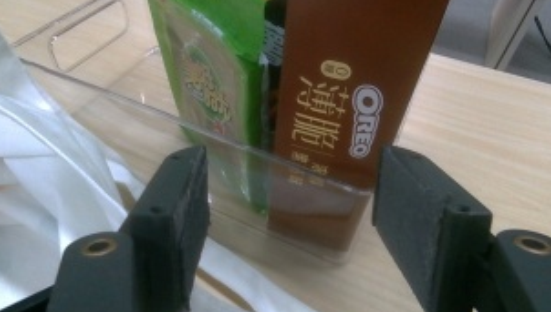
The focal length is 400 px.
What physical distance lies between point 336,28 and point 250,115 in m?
0.07

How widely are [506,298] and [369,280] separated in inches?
7.54

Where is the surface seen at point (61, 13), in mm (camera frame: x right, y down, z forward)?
(-244, -162, 436)

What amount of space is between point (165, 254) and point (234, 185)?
0.602 ft

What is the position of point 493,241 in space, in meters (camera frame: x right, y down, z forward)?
(0.038, 0.015, 0.071)

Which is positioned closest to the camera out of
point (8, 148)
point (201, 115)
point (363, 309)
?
point (8, 148)

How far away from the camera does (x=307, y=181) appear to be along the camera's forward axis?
0.669ft

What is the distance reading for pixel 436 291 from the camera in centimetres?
7.7

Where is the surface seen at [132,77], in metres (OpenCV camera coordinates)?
(-0.134, -0.073, 0.364)

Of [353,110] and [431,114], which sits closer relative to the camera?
[353,110]

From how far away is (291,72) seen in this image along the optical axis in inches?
6.39

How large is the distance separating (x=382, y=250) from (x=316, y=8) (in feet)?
0.57

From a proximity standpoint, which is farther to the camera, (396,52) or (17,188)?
(17,188)

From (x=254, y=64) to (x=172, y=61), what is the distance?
10.4 centimetres

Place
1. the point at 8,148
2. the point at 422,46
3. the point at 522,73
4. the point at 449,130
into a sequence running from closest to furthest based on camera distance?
the point at 422,46 → the point at 8,148 → the point at 449,130 → the point at 522,73

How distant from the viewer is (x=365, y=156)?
0.18 metres

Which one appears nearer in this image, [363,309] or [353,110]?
[353,110]

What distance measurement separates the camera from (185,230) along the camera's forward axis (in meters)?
0.07

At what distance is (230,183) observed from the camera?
0.26 m

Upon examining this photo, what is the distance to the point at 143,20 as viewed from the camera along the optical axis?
434 mm

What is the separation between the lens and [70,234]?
163 millimetres

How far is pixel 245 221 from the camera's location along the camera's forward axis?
0.26 m
